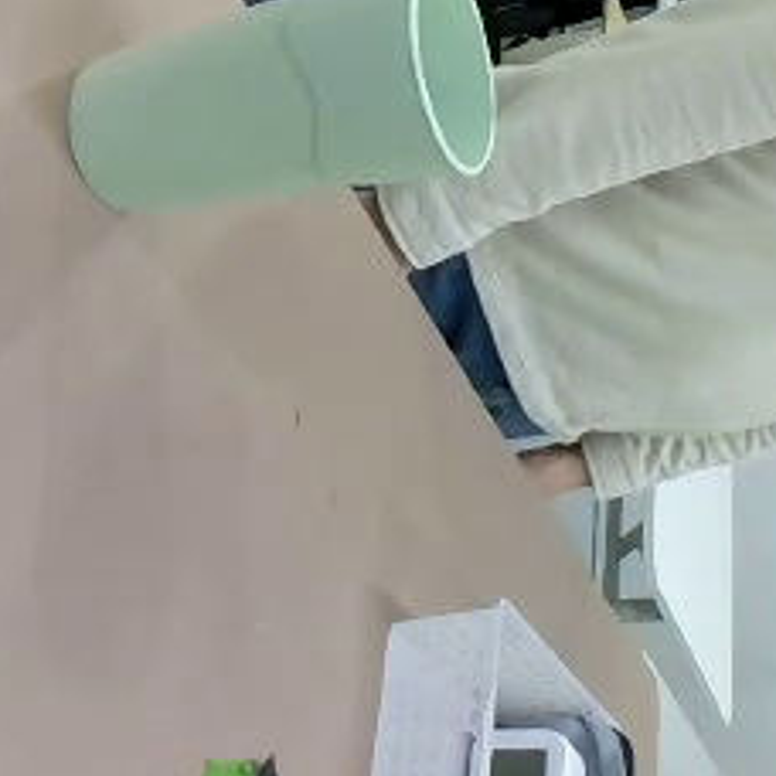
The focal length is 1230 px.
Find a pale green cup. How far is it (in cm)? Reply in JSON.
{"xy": [348, 79], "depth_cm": 42.5}
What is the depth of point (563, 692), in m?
0.83
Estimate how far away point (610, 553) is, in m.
1.73
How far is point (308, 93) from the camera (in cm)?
43.2
